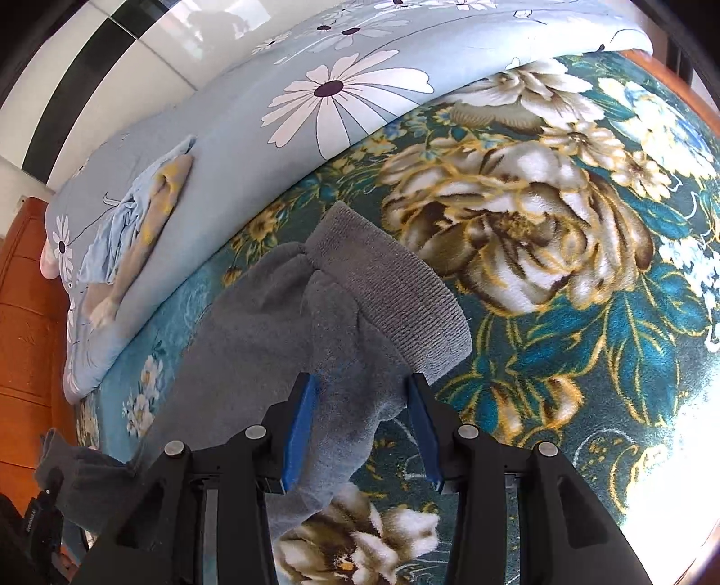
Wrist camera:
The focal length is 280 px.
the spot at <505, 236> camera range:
18 centimetres
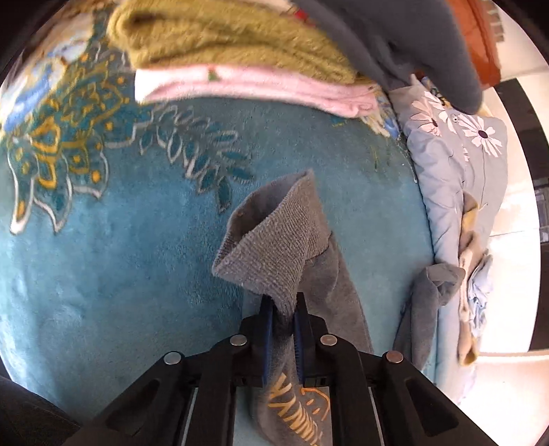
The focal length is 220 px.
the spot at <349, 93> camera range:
21 centimetres
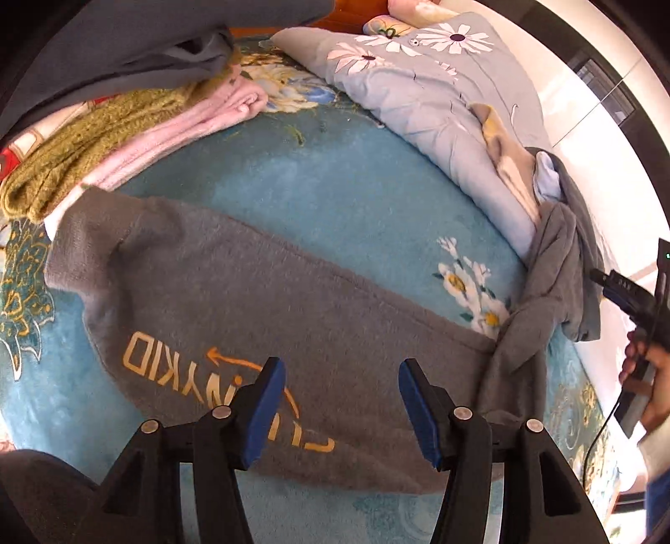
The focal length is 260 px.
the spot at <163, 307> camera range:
15 centimetres
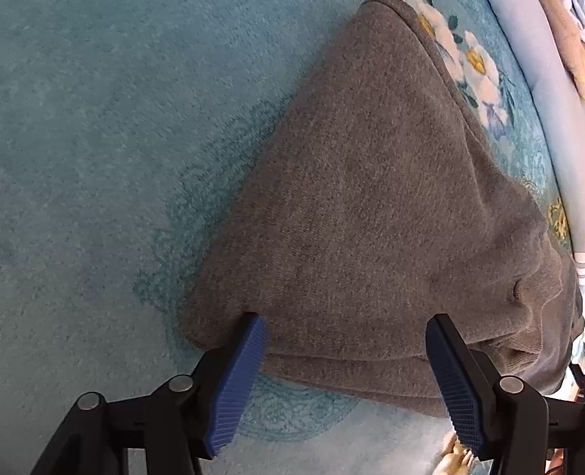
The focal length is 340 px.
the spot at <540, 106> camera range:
32 centimetres
